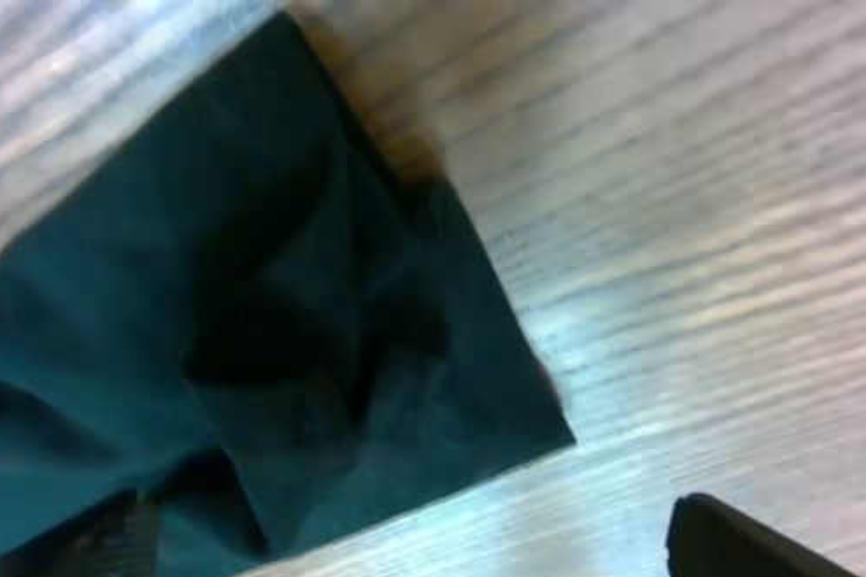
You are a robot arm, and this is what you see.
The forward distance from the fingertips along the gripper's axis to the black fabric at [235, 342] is 7.3 cm.
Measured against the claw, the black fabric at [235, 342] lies left.
